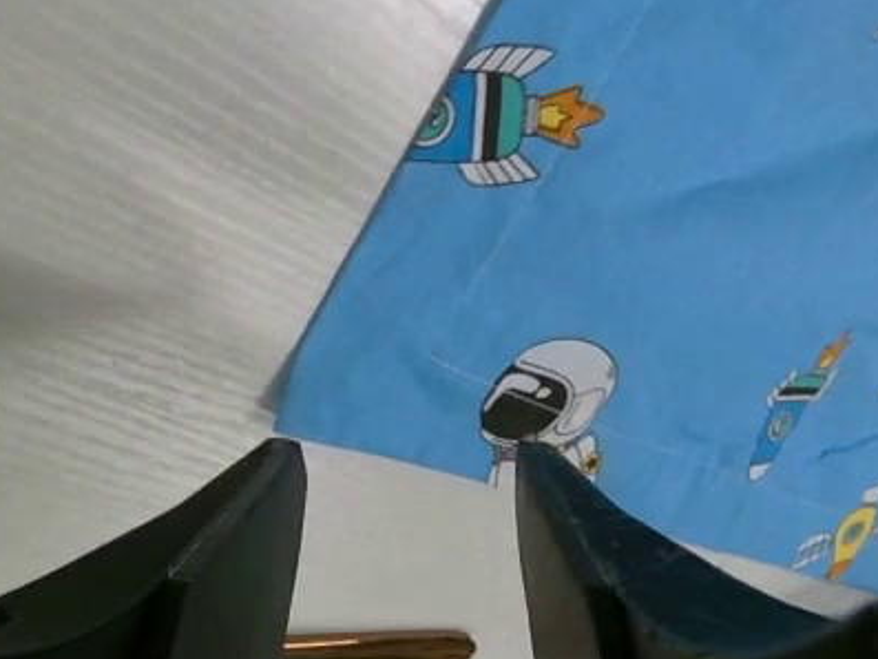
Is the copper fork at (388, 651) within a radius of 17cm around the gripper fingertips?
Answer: Yes
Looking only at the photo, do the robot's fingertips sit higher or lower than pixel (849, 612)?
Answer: Higher
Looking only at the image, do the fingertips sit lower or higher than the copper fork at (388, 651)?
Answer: Higher
